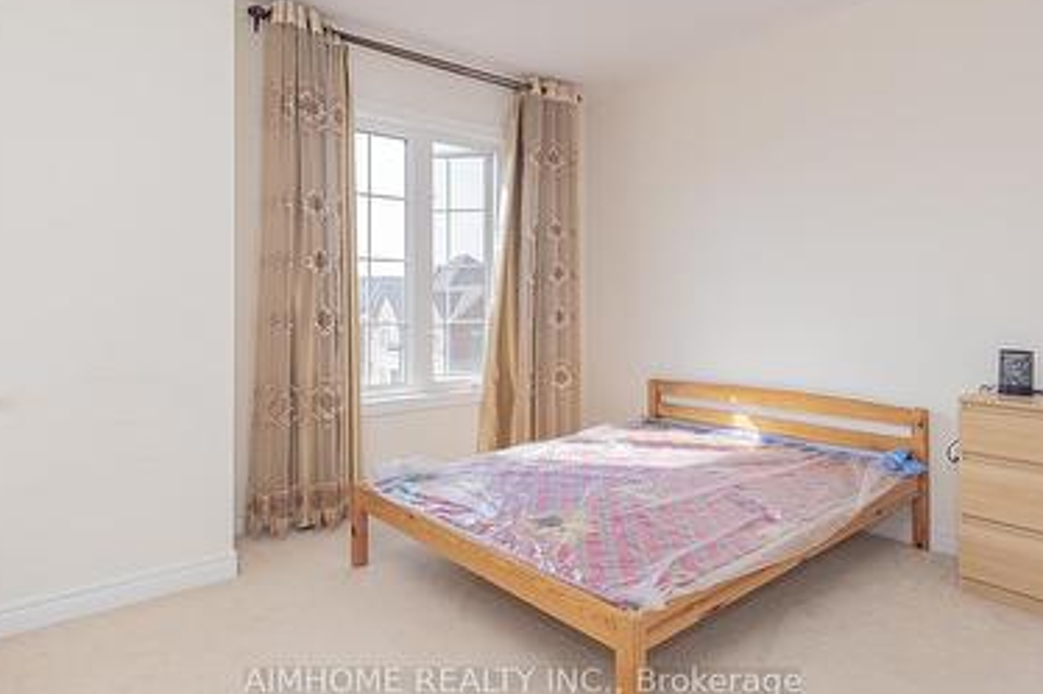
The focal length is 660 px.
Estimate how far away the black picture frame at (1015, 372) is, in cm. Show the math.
Edges: (1015, 348), (1015, 396)
Real size ≈ 19.2 cm
Apparent size = 396 - 348 = 48 px
Distance from the camera = focal length · real size / apparent size = 660 · 19.2 / 48 = 264.0 cm
